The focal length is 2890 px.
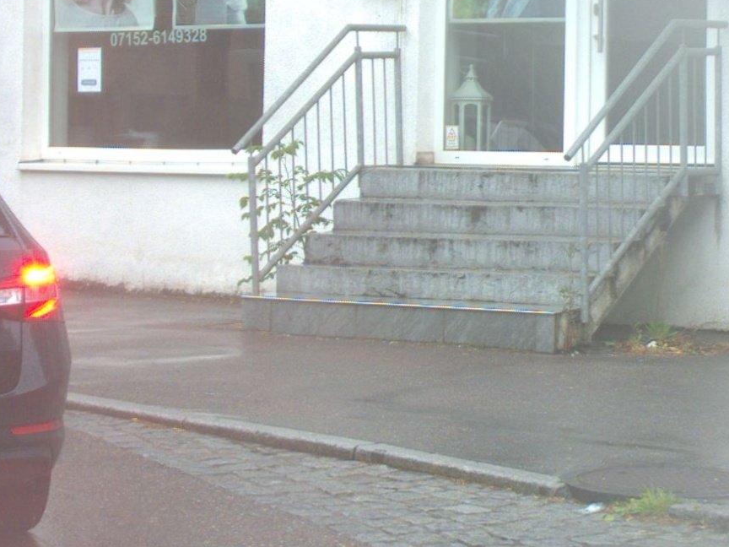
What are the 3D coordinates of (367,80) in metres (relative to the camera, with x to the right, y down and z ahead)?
(0.02, -1.21, 18.24)

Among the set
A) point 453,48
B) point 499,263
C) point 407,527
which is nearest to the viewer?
point 407,527

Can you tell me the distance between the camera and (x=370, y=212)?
680 inches

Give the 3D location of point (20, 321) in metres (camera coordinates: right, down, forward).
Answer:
(-1.03, 0.14, 8.68)

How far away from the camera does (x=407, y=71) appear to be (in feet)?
59.7

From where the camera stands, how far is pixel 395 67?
717 inches

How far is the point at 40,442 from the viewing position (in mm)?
8735

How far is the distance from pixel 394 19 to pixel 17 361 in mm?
9889

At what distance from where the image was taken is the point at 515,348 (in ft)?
51.3

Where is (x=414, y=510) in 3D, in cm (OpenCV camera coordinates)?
(18, 85, 1055)

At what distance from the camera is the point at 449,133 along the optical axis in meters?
18.1

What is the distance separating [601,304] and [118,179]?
16.4 ft

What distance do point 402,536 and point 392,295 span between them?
6650 mm

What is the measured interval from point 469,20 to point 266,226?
197cm

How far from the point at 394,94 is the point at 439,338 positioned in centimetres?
273

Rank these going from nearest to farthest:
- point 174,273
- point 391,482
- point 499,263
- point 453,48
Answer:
point 391,482, point 499,263, point 453,48, point 174,273

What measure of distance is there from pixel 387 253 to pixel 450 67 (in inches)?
68.2

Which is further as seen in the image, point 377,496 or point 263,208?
point 263,208

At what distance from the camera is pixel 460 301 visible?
16248 millimetres

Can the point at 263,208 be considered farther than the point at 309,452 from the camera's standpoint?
Yes

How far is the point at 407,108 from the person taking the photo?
716 inches

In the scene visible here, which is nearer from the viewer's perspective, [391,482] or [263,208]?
[391,482]

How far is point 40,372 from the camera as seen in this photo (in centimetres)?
869
